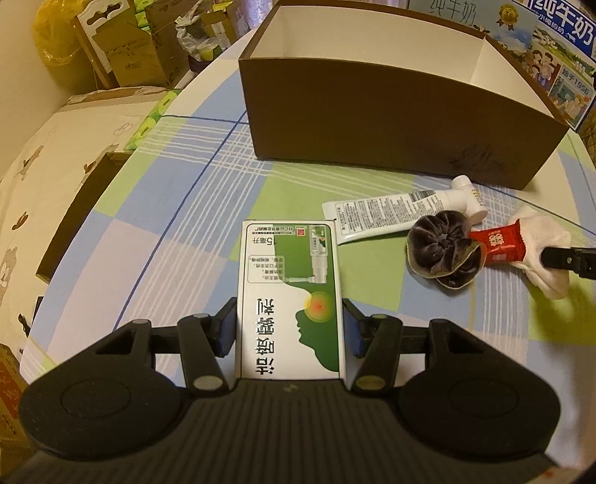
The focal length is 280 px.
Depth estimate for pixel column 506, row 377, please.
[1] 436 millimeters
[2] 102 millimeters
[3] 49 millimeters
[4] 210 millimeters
3

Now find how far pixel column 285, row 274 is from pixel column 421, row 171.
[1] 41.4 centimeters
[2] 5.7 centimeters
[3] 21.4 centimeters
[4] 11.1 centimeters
3

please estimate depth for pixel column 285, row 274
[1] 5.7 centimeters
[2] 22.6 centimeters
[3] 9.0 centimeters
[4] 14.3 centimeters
4

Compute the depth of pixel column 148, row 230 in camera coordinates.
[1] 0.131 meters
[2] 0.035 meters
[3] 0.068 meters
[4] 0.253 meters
4

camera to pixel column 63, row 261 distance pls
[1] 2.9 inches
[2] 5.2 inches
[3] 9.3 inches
3

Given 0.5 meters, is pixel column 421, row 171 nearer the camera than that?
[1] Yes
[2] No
1

